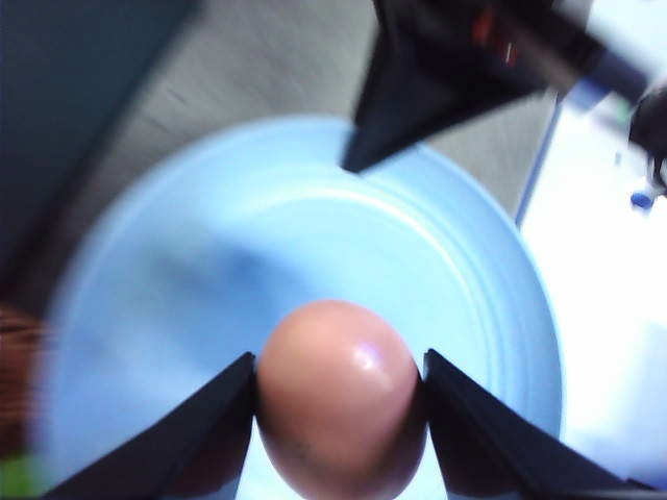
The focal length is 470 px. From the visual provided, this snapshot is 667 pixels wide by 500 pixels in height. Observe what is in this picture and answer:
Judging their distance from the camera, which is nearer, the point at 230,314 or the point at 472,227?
the point at 230,314

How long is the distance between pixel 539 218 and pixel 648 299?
4.02 inches

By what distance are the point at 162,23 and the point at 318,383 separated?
0.321 meters

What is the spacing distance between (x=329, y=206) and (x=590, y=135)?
25.9 centimetres

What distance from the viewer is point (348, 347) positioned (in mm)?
103

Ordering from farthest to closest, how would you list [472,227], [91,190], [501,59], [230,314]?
[91,190]
[472,227]
[230,314]
[501,59]

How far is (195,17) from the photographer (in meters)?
0.339

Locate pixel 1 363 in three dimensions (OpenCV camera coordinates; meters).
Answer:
(-0.187, 0.062, 0.256)

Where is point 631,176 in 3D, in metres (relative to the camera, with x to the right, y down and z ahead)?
(0.224, -0.057, 0.375)

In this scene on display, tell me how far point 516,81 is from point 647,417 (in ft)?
0.972

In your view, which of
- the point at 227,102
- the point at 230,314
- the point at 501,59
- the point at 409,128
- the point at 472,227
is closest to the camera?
the point at 501,59

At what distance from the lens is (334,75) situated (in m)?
0.347

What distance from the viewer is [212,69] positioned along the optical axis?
0.332 meters

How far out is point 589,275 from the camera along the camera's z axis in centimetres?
35.2

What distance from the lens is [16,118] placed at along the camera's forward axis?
300 millimetres

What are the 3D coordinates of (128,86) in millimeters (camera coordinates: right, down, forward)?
(-145, -108, 316)

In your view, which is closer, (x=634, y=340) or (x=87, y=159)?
(x=87, y=159)

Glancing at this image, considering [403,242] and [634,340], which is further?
[634,340]

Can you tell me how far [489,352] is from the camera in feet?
0.775

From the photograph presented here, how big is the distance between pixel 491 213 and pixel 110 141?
9.57 inches

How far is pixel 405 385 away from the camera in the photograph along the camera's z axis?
0.106 m

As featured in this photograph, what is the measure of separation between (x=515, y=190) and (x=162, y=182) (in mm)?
262

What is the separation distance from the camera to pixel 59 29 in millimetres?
319
